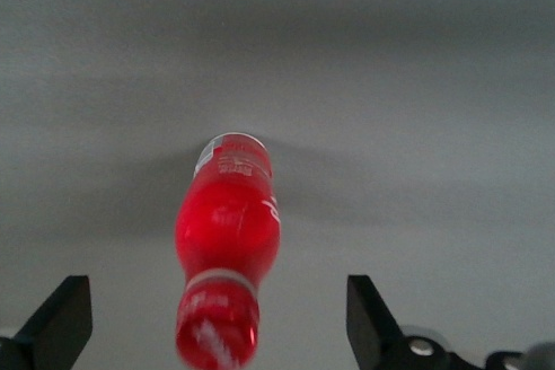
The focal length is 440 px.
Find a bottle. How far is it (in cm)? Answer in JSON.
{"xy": [227, 223], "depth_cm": 17.4}
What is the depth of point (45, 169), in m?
0.32
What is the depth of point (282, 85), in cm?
30.1
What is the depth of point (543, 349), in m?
0.35
